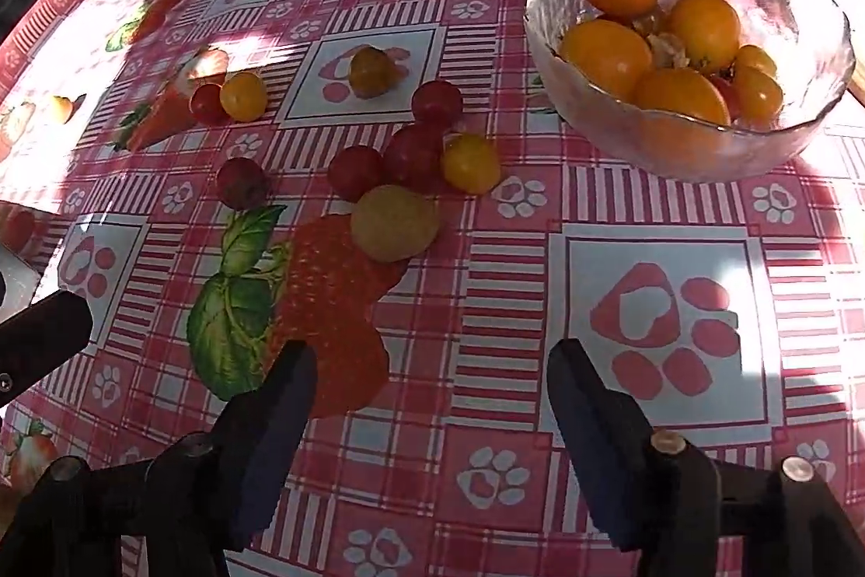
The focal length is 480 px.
Q: Edge to edge, how wide is the tan fruit @ [392, 219]? Round it.
A: 3 centimeters
Q: distance camera the tan fruit @ [392, 219]
Round it.
A: 15 centimeters
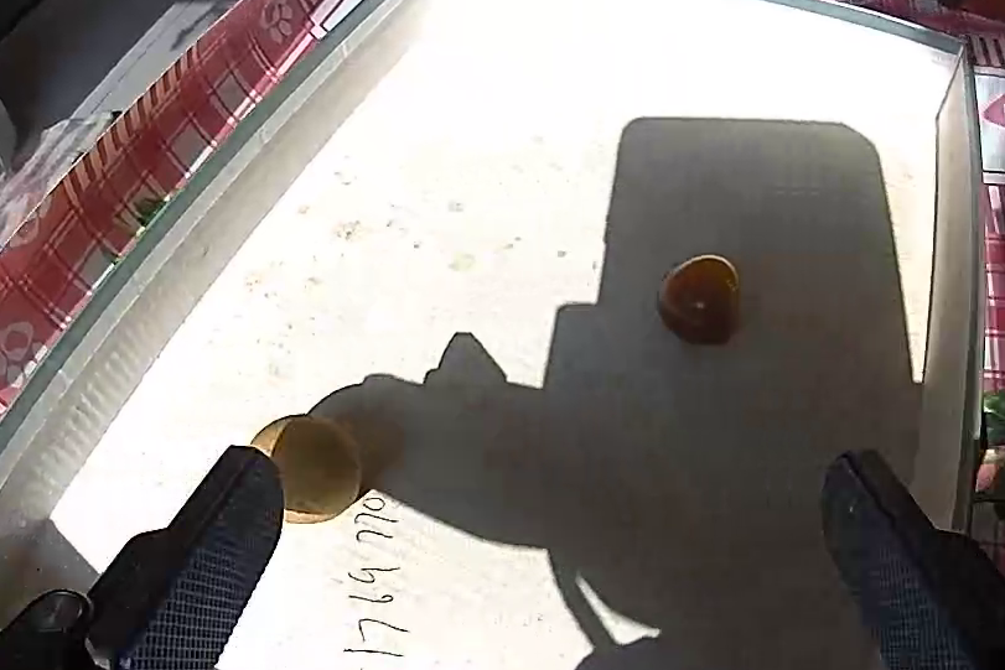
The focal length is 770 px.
Q: Edge to edge, how wide is the brown fruit @ [704, 290]? Round it.
A: 2 centimeters
Q: distance camera the brown fruit @ [704, 290]
Round it.
A: 18 centimeters
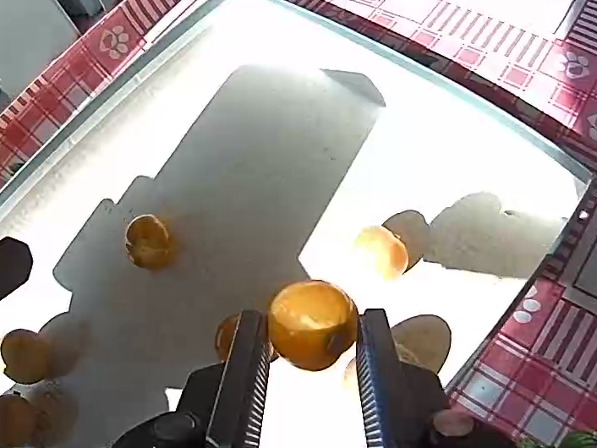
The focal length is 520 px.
Q: Edge to edge, how wide is the small orange fruit @ [314, 322]? Round it.
A: 2 centimeters
Q: distance camera the tan fruit @ [9, 417]
Round it.
A: 18 centimeters
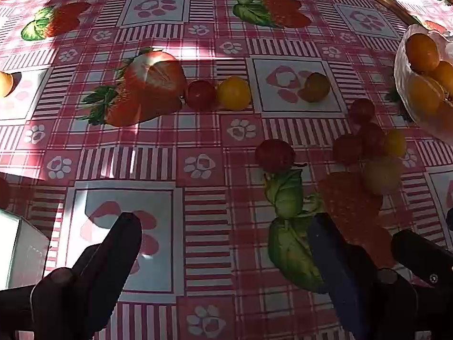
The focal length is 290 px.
Q: distance camera the red cherry tomato @ [346, 148]
Round it.
A: 18 centimeters
